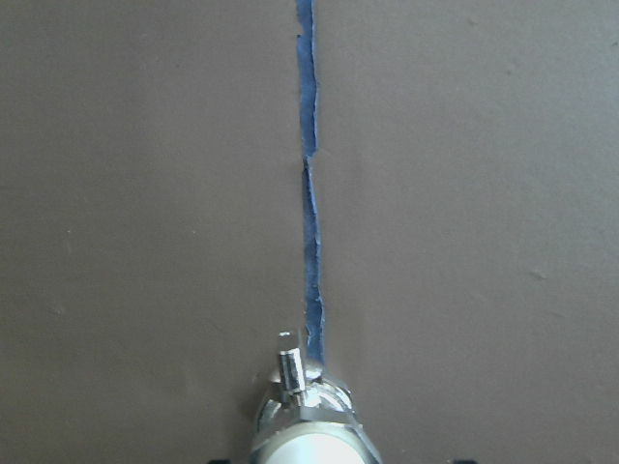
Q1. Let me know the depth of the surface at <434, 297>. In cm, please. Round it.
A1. 21 centimeters

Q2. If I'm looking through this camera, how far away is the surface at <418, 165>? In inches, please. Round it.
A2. 8 inches

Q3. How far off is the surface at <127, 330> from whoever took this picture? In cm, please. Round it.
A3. 20 centimeters

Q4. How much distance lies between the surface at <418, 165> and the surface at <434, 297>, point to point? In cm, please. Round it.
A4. 6 centimeters

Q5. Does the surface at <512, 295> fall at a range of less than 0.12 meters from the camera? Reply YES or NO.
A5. NO

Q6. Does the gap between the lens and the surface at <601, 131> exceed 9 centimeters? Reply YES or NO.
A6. YES

